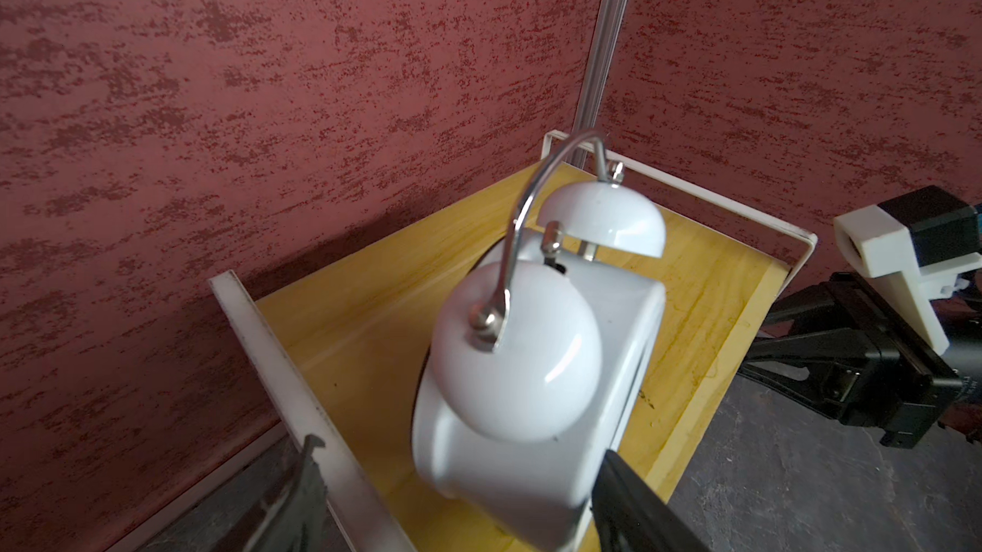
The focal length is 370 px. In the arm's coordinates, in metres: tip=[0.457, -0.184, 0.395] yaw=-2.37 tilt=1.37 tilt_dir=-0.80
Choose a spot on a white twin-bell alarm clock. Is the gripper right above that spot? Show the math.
White twin-bell alarm clock: at (537, 390)
Going straight down, the gripper lands at: (456, 469)
Error right in the picture ~ 0.016 m
Error up in the picture ~ -0.001 m
Picture right, in the arm's axes = (cos(yaw), sin(yaw)) = (cos(-2.37), sin(-2.37)) = (-0.717, -0.697)
Picture up, in the arm's axes = (-sin(yaw), cos(yaw)) = (0.697, -0.717)
Move = error right * picture right + error up * picture up = 0.016 * (-0.717, -0.697) + (-0.001) * (0.697, -0.717) = (-0.012, -0.010) m
Target = tip + move = (0.457, -0.184) + (-0.012, -0.010) = (0.445, -0.194) m
Length of the move = sqrt((-0.012)**2 + (-0.010)**2) = 0.016 m
Lined up (within 0.02 m)? 0.016 < 0.02, so yes
